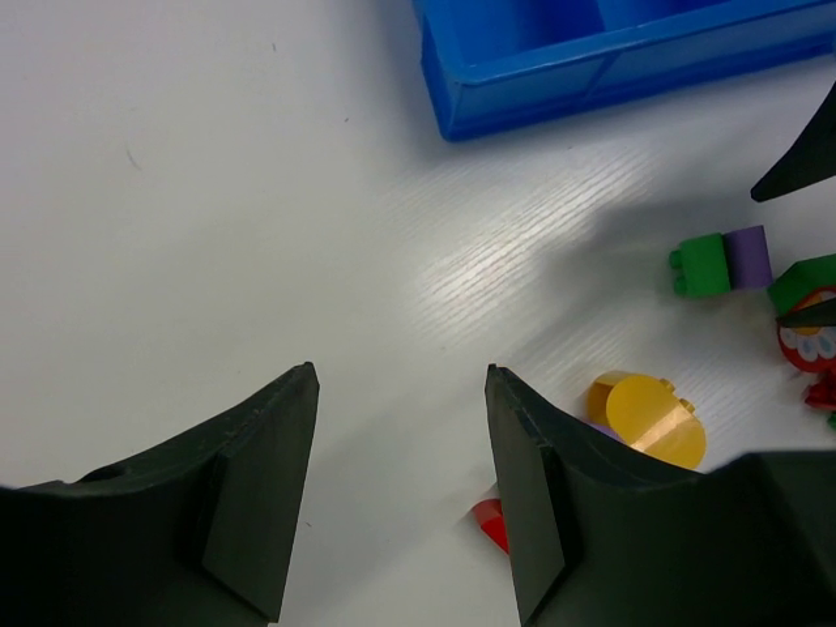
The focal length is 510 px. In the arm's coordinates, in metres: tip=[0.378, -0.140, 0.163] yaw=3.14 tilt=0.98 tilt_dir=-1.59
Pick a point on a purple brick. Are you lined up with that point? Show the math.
Purple brick: pixel (747, 254)
Where the gripper would land, going straight down: (404, 374)
Offset right in the picture ≈ 0.179 m
Offset up in the picture ≈ 0.060 m
Picture right, in the arm's axes = (cos(yaw), sin(yaw)) = (cos(3.14), sin(3.14)) = (-1.000, 0.002)
Picture up, in the arm's axes = (-sin(yaw), cos(yaw)) = (-0.002, -1.000)
Move = offset right · picture right + offset up · picture up = 0.179 · (-1.000, 0.002) + 0.060 · (-0.002, -1.000) = (-0.179, -0.060) m
Goal = tip + move = (0.378, -0.140) + (-0.179, -0.060) = (0.199, -0.200) m
Length of the move = √((-0.179)² + (-0.060)²) = 0.189 m
Lined up (within 0.02 m)? 0.189 ≥ 0.02, so no
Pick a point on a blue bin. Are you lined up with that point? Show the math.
Blue bin: pixel (510, 64)
Where the gripper would land, going straight down: (404, 374)
Offset right in the picture ≈ 0.050 m
Offset up in the picture ≈ 0.140 m
Picture right, in the arm's axes = (cos(yaw), sin(yaw)) = (cos(3.14), sin(3.14)) = (-1.000, 0.002)
Picture up, in the arm's axes = (-sin(yaw), cos(yaw)) = (-0.002, -1.000)
Move = offset right · picture right + offset up · picture up = 0.050 · (-1.000, 0.002) + 0.140 · (-0.002, -1.000) = (-0.050, -0.140) m
Goal = tip + move = (0.378, -0.140) + (-0.050, -0.140) = (0.328, -0.280) m
Length of the move = √((-0.050)² + (-0.140)²) = 0.149 m
Lined up (within 0.02 m)? 0.149 ≥ 0.02, so no
